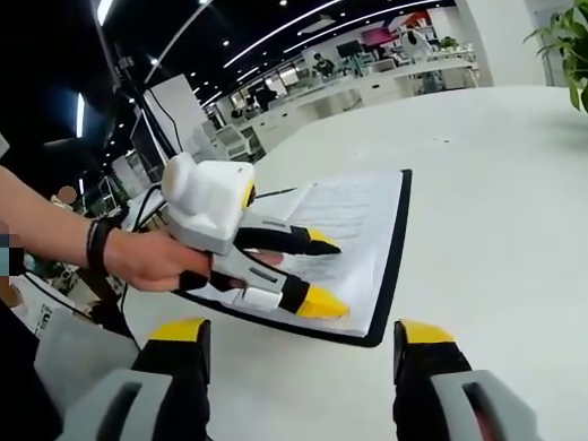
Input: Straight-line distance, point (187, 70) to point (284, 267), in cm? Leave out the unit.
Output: 553.0
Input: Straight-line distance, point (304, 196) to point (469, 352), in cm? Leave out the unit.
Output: 39.0
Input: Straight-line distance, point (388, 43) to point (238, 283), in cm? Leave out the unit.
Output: 537.6
